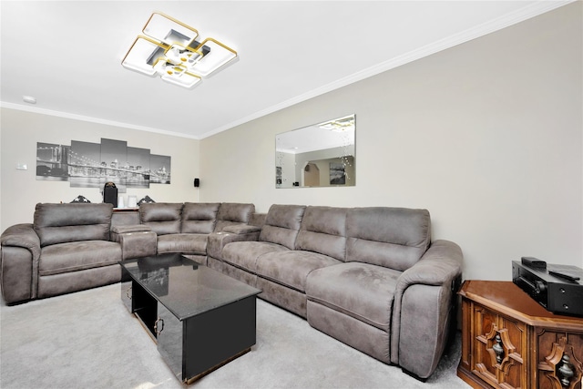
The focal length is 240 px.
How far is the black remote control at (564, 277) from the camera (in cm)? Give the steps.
Edge pixels: (548, 271), (579, 280)
Physical size across the view ~ 17.0 cm
Apparent size = sqrt((579 - 548)**2 + (280 - 271)**2) = 32 px
Depth = focal length * physical size / apparent size = 240 * 17.0 / 32 = 127.5 cm
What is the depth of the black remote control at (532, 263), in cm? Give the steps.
Edge pixels: (520, 260), (546, 265)
Physical size across the view ~ 16.3 cm
Apparent size = sqrt((546 - 520)**2 + (265 - 260)**2) = 26 px
Depth = focal length * physical size / apparent size = 240 * 16.3 / 26 = 150.5 cm
